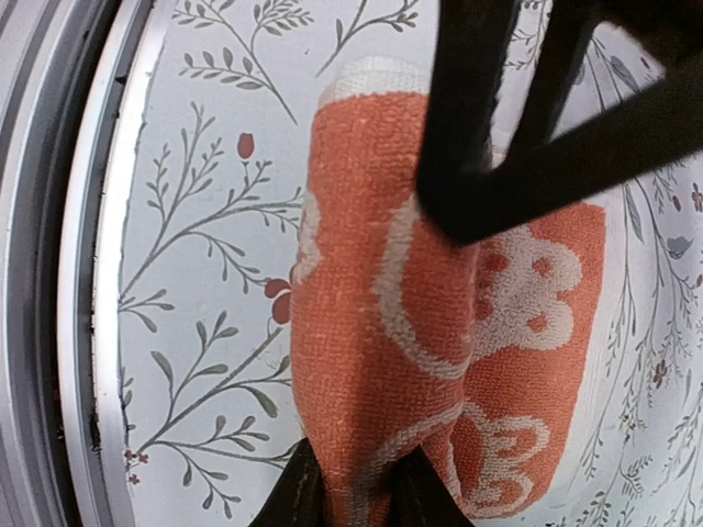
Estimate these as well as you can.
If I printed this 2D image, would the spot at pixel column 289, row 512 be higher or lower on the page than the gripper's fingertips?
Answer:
The spot at pixel column 289, row 512 is lower in the 2D image.
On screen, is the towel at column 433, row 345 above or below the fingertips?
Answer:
In the image, the towel at column 433, row 345 is above the fingertips.
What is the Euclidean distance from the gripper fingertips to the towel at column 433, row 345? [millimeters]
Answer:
The gap is 43 mm.
